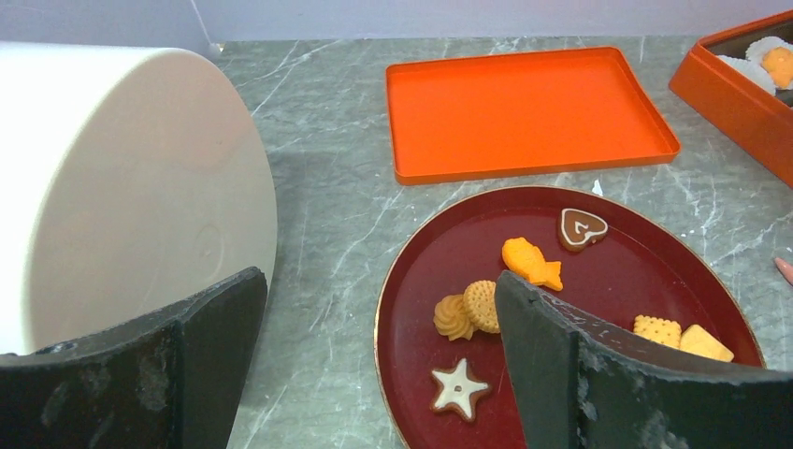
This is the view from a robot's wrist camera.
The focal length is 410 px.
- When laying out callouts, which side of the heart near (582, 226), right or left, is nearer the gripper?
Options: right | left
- left
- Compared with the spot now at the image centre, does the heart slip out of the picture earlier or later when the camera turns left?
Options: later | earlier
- earlier
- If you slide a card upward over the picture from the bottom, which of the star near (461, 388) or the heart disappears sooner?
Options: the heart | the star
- the star
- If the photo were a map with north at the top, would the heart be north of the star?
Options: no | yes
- yes
